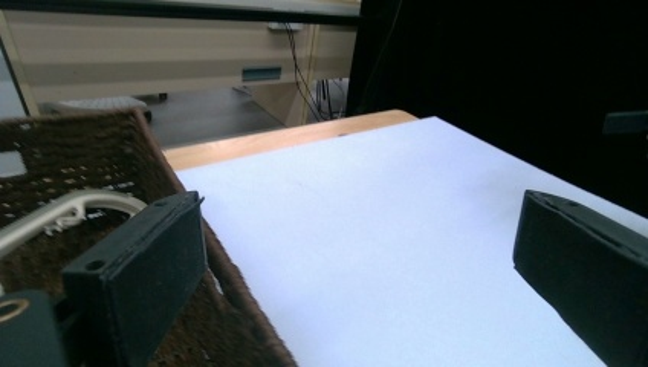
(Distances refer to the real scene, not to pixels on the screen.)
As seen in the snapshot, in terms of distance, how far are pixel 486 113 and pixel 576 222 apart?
125.0 centimetres

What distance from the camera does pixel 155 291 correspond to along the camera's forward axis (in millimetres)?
70

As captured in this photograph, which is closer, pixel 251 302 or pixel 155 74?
pixel 251 302

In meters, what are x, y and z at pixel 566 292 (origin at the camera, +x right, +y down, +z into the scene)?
(0.056, 0.025, 0.076)

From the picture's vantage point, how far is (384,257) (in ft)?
1.21

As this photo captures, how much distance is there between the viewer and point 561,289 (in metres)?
0.08

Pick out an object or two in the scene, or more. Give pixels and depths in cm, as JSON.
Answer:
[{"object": "basket wall", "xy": [92, 144], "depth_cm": 30.5}]

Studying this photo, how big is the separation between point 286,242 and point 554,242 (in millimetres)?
305

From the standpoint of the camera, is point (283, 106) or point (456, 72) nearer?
point (456, 72)

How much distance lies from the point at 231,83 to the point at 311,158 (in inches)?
46.21

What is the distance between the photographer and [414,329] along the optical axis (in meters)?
0.30

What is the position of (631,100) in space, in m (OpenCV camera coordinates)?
(0.775, -0.210, 0.830)

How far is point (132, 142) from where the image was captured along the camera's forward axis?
1.059 feet

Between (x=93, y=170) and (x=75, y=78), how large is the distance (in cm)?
115.2

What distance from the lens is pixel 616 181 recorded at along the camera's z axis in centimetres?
88.9

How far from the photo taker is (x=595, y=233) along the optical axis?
0.227 feet

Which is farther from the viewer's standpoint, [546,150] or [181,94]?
[181,94]

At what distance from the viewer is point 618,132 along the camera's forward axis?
0.40 meters
